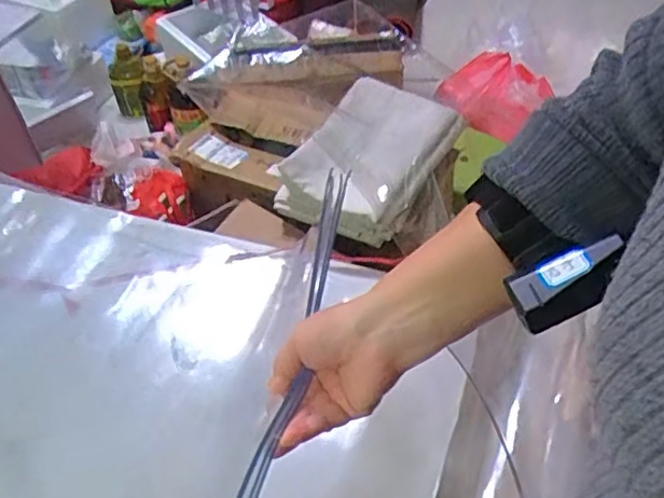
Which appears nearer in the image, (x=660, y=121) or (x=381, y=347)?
(x=660, y=121)

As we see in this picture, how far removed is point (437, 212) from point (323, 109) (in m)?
0.393

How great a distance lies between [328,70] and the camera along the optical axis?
1.748 meters

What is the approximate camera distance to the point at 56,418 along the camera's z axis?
0.631 metres

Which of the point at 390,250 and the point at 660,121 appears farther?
the point at 390,250

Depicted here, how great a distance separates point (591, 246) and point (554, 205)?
3.1 centimetres

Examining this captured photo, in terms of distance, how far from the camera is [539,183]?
37.2 centimetres

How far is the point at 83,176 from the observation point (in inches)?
79.90

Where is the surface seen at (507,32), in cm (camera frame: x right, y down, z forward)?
(59.8, -73.8, 219.5)

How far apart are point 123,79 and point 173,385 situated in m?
2.115

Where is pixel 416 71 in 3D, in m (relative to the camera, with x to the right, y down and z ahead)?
(0.259, -0.543, 1.969)

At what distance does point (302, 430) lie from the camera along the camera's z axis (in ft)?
1.456

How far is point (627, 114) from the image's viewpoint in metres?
0.342

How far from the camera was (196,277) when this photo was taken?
756 mm

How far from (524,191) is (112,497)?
19.18 inches

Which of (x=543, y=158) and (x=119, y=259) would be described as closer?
(x=543, y=158)

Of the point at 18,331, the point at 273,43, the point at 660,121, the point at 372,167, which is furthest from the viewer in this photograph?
the point at 273,43

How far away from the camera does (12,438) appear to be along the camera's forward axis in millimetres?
614

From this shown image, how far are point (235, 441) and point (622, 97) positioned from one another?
474 millimetres

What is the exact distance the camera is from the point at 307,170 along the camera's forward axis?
4.218 ft

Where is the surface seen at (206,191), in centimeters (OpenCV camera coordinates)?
(-27.9, -12.8, 142.9)

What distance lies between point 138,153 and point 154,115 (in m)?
0.216

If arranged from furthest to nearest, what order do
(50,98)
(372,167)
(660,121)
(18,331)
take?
1. (50,98)
2. (372,167)
3. (18,331)
4. (660,121)
